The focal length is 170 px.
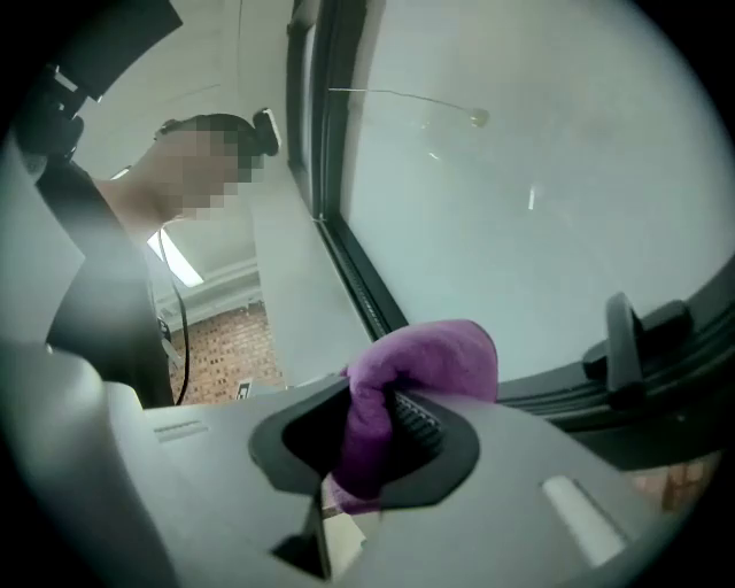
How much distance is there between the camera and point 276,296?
60.8 centimetres

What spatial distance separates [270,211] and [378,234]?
726 mm

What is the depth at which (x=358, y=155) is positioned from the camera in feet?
1.36

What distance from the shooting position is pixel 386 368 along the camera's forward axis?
88mm

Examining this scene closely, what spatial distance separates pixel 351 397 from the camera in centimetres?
8.7

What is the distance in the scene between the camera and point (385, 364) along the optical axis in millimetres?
88

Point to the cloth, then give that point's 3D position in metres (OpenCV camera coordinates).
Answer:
[419,362], at (0.028, 0.039, 0.088)

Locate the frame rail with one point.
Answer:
(654, 386)

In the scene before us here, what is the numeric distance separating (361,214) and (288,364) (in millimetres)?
536

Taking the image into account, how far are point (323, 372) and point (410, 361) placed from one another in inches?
19.26

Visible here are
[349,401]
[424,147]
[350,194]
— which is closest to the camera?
[349,401]

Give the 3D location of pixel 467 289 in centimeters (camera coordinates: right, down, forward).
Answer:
(17.5, -0.2, 28.0)

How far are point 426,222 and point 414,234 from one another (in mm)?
48

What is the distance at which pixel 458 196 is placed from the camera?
233 millimetres

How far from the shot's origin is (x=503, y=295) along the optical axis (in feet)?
0.72

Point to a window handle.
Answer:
(623, 335)

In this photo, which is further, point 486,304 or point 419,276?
point 419,276

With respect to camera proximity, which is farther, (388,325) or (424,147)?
(388,325)

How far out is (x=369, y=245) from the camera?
55.7 cm

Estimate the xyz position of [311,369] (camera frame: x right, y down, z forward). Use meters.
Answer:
(-0.176, 0.243, 0.501)
